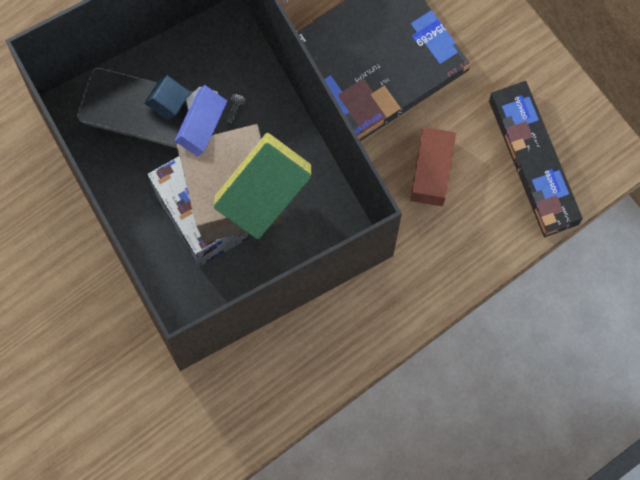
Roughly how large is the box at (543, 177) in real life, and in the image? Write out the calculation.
Physical size ≈ 19.3 cm
Edges: (506, 87), (564, 229)
Size in the image = sqrt((564 - 506)^2 + (229 - 87)^2) = 153 px
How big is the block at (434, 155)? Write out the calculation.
Physical size ≈ 9.1 cm
Edges: (427, 203), (439, 130)
Size in the image = sqrt((439 - 427)^2 + (203 - 130)^2) = 74 px
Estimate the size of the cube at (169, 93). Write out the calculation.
Physical size ≈ 4.2 cm
Edges: (157, 111), (177, 83)
Size in the image = sqrt((177 - 157)^2 + (111 - 83)^2) = 34 px
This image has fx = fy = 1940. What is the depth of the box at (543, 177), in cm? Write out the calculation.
Distance = focal length * physical size / size in the image = 1940 * 19.3 / 153 = 244.7 cm
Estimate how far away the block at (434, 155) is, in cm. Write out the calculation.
Distance = focal length * physical size / size in the image = 1940 * 9.1 / 74 = 238.6 cm
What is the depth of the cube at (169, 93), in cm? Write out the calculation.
Distance = focal length * physical size / size in the image = 1940 * 4.2 / 34 = 239.6 cm
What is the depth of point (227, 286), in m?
2.398
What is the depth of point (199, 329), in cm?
220.3
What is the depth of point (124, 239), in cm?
241.0
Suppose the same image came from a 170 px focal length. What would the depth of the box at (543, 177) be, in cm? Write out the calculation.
Distance = focal length * physical size / size in the image = 170 * 19.3 / 153 = 21.4 cm
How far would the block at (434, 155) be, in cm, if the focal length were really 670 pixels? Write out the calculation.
Distance = focal length * physical size / size in the image = 670 * 9.1 / 74 = 82.4 cm
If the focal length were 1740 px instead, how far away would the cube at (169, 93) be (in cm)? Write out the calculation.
Distance = focal length * physical size / size in the image = 1740 * 4.2 / 34 = 214.9 cm
